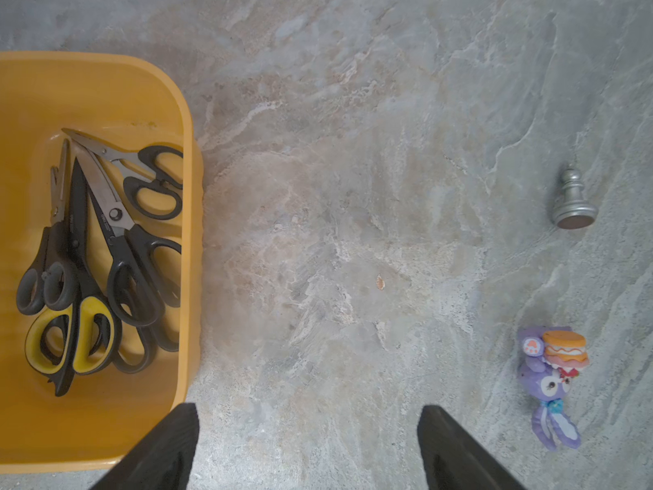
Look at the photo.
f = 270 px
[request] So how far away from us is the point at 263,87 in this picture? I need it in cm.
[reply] About 26.0 cm
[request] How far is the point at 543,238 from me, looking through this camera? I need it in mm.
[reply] About 277 mm
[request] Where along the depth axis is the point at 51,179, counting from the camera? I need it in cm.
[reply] About 22.1 cm
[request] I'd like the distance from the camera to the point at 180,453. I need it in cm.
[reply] About 7.5 cm
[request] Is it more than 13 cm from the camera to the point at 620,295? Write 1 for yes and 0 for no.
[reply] 1
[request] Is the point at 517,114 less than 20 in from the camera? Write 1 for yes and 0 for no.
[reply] 1
